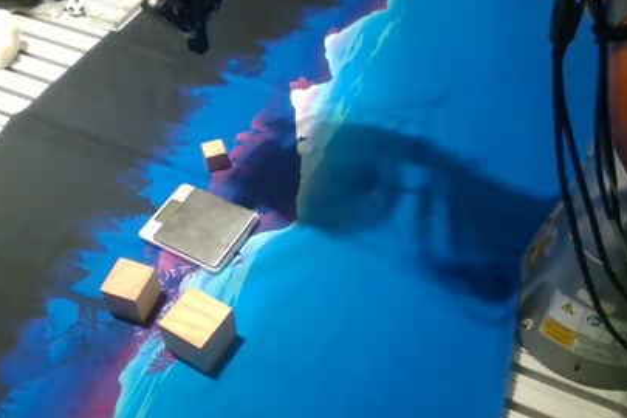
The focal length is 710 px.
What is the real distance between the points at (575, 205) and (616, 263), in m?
0.068
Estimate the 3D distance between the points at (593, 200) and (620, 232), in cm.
3.9
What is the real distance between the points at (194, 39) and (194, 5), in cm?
5.0
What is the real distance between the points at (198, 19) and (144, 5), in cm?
7.1
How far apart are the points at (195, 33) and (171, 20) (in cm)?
5.6
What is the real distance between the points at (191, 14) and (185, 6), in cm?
1.1
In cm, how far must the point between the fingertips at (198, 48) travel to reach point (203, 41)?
1.3
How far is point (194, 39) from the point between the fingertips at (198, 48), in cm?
2.7
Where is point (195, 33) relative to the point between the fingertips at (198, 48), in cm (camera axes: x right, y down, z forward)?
0.0, -1.2, -2.8
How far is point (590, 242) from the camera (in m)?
0.676
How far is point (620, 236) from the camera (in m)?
0.660
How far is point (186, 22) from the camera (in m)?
0.788
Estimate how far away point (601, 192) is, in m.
0.677
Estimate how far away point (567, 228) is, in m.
0.699
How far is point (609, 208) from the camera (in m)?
0.669
